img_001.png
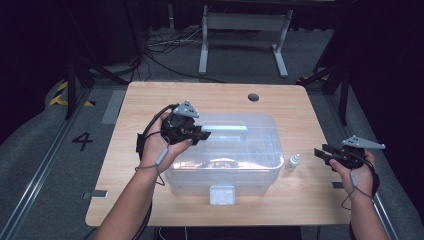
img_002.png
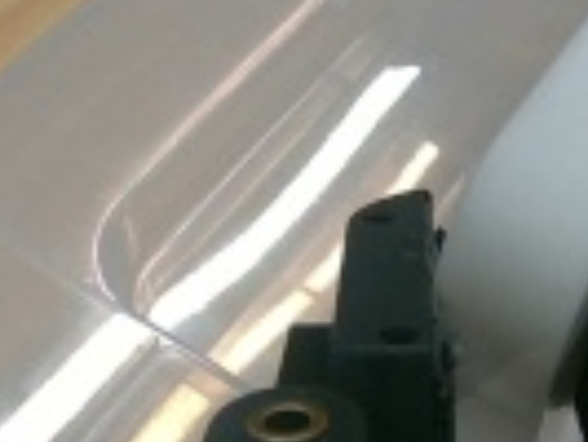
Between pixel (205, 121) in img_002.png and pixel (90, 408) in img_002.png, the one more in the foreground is pixel (90, 408) in img_002.png.
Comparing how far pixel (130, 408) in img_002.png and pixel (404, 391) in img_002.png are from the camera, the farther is pixel (130, 408) in img_002.png.
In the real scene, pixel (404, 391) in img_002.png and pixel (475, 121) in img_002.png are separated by 294mm, point to point.
